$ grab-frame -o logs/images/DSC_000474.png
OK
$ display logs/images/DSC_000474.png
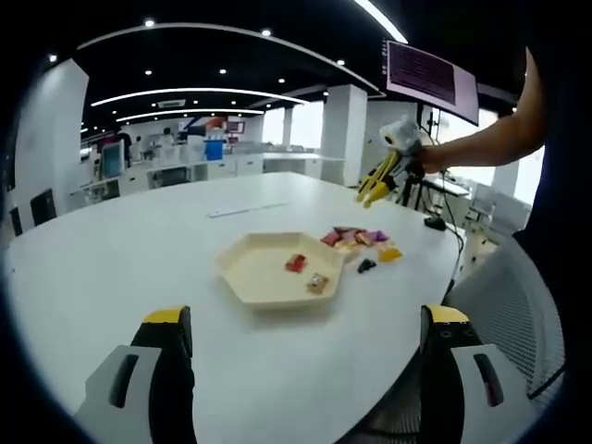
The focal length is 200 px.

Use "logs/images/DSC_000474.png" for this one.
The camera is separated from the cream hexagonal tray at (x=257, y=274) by 0.319 m.
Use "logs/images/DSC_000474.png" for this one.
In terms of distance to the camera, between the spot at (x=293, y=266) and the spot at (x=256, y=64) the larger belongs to the spot at (x=256, y=64).
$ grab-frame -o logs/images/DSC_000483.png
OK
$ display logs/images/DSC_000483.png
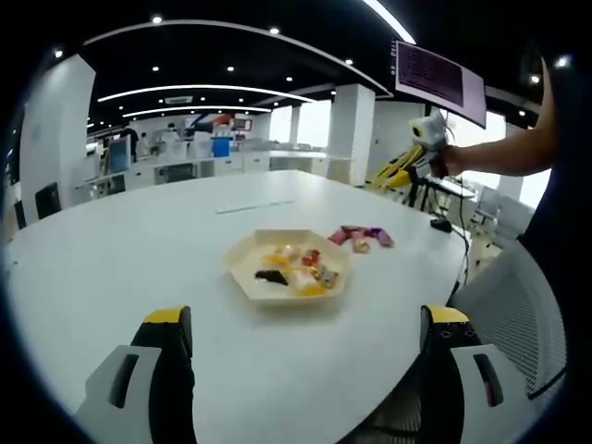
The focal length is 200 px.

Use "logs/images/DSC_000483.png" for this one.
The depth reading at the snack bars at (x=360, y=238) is 0.447 m.
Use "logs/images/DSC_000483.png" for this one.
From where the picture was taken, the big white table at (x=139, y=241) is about 0.353 m away.
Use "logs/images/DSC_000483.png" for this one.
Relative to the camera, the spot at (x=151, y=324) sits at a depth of 0.067 m.
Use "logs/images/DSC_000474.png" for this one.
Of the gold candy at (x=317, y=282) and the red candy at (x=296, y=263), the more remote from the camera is the red candy.
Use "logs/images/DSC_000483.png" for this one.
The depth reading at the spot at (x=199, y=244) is 0.386 m.
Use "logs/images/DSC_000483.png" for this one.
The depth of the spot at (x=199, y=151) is 2.132 m.
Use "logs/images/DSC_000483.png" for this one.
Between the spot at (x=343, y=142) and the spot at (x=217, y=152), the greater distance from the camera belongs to the spot at (x=343, y=142).
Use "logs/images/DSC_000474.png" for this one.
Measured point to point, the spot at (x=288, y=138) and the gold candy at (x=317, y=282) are 5.837 m apart.
